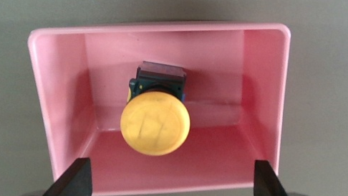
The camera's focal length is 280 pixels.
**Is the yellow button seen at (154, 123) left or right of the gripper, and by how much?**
0.4 in left.

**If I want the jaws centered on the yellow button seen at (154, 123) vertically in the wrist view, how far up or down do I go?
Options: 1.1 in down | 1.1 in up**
1.1 in up

